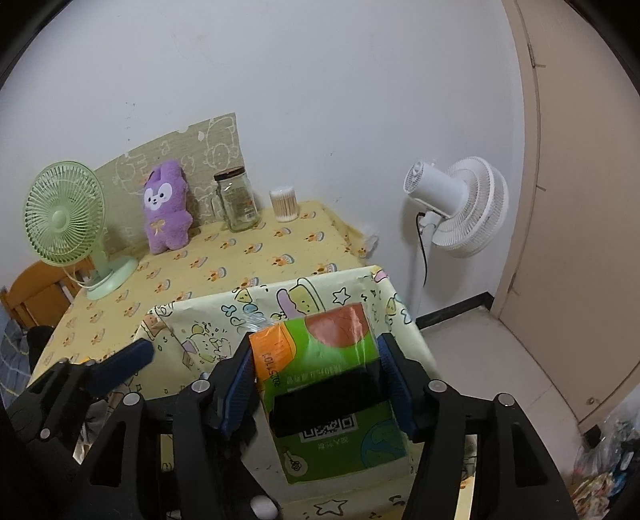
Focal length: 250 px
Euclidean the green tissue pack near (332, 384)–the spot at (146, 311) = 15.2 inches
